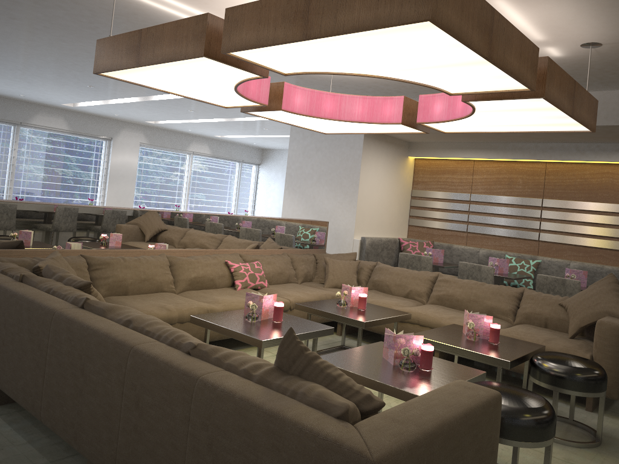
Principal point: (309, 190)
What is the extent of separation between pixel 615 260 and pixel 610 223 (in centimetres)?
40

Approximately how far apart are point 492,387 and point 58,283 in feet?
7.28

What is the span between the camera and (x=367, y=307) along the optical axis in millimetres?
4283

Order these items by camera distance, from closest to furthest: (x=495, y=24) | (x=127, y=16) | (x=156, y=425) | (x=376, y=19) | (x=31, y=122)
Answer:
(x=156, y=425), (x=376, y=19), (x=495, y=24), (x=127, y=16), (x=31, y=122)

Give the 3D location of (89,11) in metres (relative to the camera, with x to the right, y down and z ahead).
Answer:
(-1.69, -1.38, 4.12)

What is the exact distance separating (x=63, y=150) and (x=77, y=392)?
30.4 ft

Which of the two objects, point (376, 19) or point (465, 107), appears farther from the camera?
point (465, 107)

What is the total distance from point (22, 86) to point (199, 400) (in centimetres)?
778

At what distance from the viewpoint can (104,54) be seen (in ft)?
11.2

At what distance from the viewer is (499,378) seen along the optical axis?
318 cm

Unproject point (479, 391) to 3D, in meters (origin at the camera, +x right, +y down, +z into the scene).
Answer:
(0.57, 0.68, 1.81)

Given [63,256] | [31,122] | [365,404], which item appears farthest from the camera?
[31,122]

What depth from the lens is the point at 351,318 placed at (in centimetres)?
381

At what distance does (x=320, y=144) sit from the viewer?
7.04 metres

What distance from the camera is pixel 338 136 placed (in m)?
6.87

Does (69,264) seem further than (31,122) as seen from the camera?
No

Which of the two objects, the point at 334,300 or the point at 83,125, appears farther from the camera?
the point at 83,125

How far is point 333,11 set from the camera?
2.19 metres

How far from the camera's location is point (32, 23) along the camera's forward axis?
15.1 feet

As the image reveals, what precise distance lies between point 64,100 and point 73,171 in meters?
2.00

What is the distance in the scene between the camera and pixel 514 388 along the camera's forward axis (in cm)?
245

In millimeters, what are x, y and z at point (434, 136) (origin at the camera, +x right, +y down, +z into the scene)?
(1552, -665, 6612)

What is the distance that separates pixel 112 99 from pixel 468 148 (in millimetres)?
5761
